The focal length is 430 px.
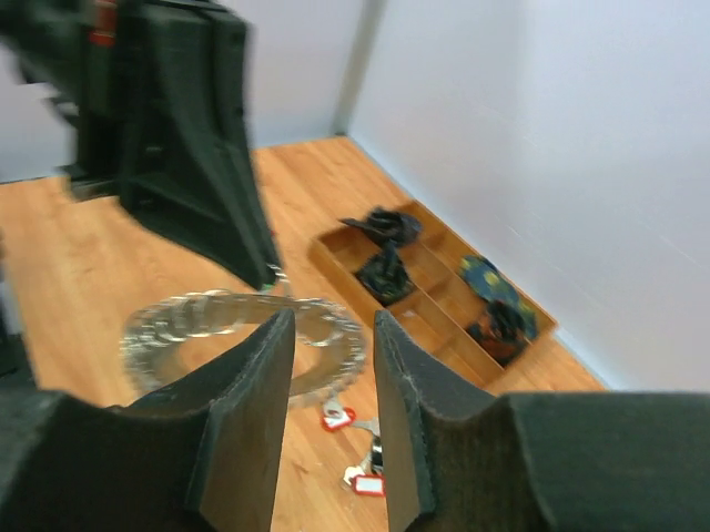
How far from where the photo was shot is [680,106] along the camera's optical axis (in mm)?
557

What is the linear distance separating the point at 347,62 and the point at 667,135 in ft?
2.122

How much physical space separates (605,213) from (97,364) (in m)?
0.738

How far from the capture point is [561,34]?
0.641 m

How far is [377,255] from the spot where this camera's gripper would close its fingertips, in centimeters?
53.1

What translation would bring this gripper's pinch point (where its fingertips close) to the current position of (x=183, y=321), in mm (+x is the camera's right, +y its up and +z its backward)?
(-74, -9, -57)

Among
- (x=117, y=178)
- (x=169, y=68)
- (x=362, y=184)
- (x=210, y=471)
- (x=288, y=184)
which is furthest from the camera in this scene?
(x=362, y=184)

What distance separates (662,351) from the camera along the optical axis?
0.650 m

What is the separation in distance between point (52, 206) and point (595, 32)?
2.759 ft

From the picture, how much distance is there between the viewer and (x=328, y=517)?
46.4cm

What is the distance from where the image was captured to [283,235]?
0.747 metres

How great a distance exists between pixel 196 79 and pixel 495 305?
0.578 m

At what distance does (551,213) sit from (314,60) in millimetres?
573

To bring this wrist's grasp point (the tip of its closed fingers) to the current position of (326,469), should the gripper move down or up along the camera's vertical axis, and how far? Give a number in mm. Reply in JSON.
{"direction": "down", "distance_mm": 219}

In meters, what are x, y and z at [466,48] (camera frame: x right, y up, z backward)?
(0.205, 0.385, -0.766)

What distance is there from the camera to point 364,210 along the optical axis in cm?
86.0

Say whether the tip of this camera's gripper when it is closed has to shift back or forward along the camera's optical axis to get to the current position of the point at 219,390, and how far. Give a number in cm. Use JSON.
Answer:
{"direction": "back", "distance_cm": 7.0}

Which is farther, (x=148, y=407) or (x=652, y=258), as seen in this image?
(x=652, y=258)

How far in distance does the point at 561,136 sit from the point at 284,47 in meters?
0.545

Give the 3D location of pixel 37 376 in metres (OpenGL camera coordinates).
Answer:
(-0.355, -0.128, -0.481)

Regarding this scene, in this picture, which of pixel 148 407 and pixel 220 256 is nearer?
pixel 148 407

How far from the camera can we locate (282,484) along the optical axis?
1.555ft

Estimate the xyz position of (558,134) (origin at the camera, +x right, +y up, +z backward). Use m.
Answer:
(0.330, 0.205, -0.684)

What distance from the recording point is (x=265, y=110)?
926 mm

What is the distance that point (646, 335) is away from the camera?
66.2 cm

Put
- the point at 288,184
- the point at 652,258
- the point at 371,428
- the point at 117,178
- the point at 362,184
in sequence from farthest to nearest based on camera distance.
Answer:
the point at 362,184 → the point at 288,184 → the point at 652,258 → the point at 371,428 → the point at 117,178

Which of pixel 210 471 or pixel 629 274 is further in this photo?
pixel 629 274
